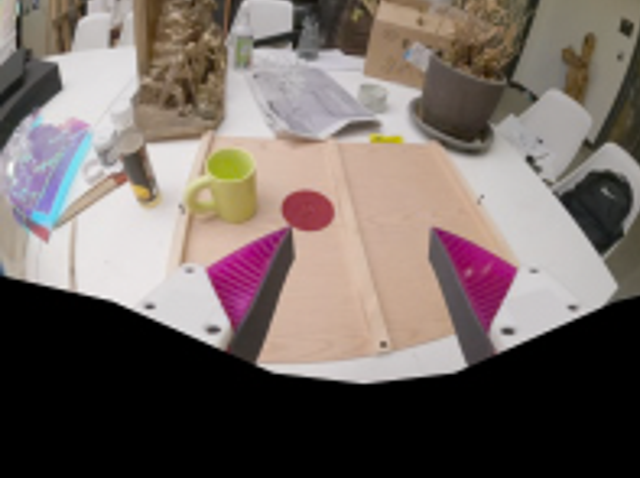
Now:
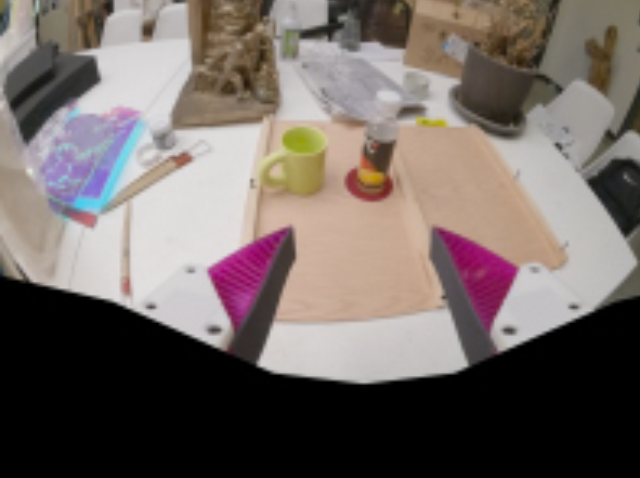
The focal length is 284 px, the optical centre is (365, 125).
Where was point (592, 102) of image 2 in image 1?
[569, 111]
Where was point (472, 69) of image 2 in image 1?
[433, 81]
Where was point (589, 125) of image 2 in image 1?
[564, 135]
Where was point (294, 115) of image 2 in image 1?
[235, 131]
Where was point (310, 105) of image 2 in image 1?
[255, 120]
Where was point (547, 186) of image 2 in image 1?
[515, 209]
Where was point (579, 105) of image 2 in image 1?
[554, 115]
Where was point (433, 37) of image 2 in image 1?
[395, 45]
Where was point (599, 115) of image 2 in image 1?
[576, 125]
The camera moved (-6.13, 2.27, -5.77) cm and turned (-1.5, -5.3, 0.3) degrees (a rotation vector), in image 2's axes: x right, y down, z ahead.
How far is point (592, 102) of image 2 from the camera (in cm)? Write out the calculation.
Match in image 1: (569, 111)
Lens distortion: too large to triangulate
Depth by eye ≈ 120.6 cm
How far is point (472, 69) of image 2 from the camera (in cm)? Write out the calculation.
Match in image 1: (433, 81)
Lens distortion: too large to triangulate
Depth by eye ≈ 74.5 cm
